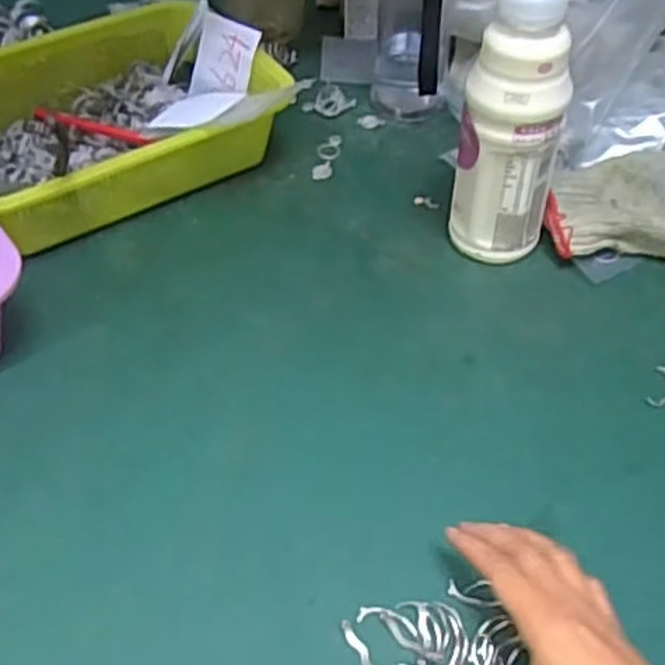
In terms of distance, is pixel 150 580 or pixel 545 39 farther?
pixel 545 39

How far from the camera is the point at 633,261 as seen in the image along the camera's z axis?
61.2cm

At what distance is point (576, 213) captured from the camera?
59.9 centimetres

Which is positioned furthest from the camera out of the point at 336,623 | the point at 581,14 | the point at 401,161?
the point at 401,161

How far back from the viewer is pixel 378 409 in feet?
1.702

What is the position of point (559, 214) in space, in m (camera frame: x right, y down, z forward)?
(0.165, -0.085, 0.601)

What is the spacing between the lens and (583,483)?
48.2 centimetres

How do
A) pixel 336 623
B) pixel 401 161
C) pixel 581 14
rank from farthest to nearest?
pixel 401 161 → pixel 581 14 → pixel 336 623

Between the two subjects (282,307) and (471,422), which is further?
(282,307)

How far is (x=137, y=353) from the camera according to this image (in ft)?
1.813

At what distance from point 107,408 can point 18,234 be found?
0.150 m

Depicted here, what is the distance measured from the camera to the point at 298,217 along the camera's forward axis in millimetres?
641

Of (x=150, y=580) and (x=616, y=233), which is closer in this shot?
(x=150, y=580)

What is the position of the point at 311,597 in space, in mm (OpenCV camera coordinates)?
(-11, 139, 433)

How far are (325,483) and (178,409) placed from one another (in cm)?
10.8

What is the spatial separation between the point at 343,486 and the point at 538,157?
0.249m

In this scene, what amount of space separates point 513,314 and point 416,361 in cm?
8.2

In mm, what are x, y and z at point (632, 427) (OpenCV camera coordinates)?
(185, 59, 510)

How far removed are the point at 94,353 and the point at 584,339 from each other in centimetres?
33.0

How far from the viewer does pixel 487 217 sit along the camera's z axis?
0.579m

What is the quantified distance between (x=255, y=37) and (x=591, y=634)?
0.502 meters

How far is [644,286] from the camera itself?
0.595m

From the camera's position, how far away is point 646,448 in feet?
1.632
